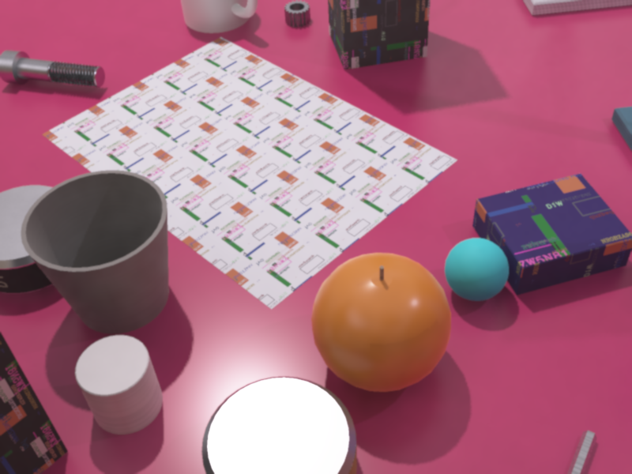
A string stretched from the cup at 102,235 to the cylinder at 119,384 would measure 0.139 m.
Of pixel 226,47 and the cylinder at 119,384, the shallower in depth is the cylinder at 119,384.
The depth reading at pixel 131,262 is 0.462 m.
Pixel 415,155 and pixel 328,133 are 0.079 m apart.
